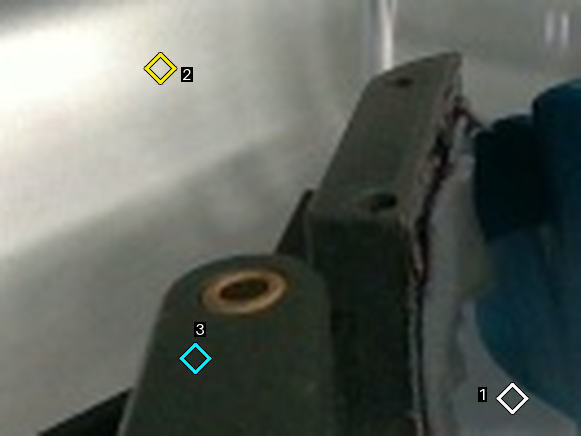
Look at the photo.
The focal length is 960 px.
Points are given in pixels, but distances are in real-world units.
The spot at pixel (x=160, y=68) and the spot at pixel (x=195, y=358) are 11.5 cm apart.
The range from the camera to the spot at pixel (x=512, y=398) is 17.9 cm.
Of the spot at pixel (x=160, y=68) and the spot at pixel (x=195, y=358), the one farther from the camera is the spot at pixel (x=160, y=68).
